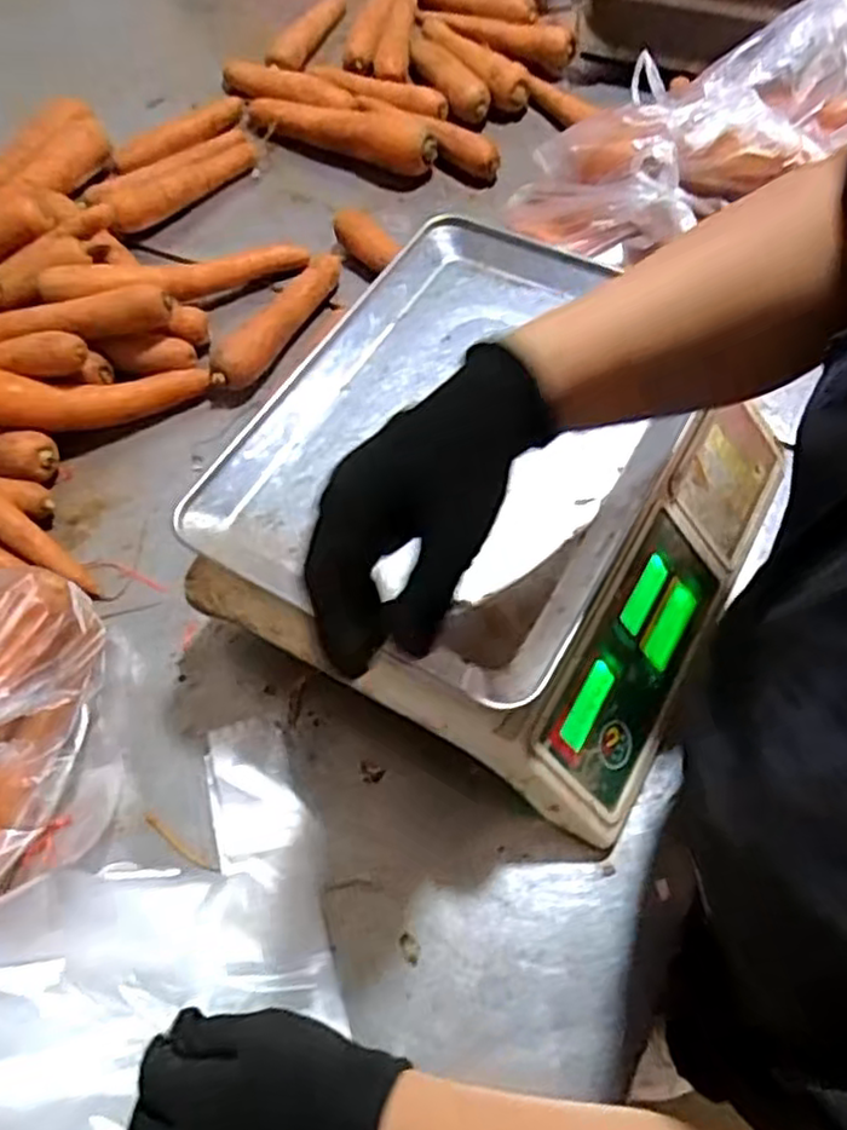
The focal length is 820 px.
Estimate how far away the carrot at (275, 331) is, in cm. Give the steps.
Opposite edges: (340, 259), (216, 384)
Real size ≈ 15.3 cm
Apparent size = √((340 - 216)² + (384 - 259)²) = 176 px
Distance = focal length × real size / apparent size = 820 × 15.3 / 176 = 71.3 cm
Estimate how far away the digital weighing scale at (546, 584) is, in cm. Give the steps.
Opposite edges: (180, 500), (646, 779)
Real size ≈ 36.0 cm
Apparent size = √((646 - 180)² + (779 - 500)²) = 543 px
Distance = focal length × real size / apparent size = 820 × 36.0 / 543 = 54.4 cm
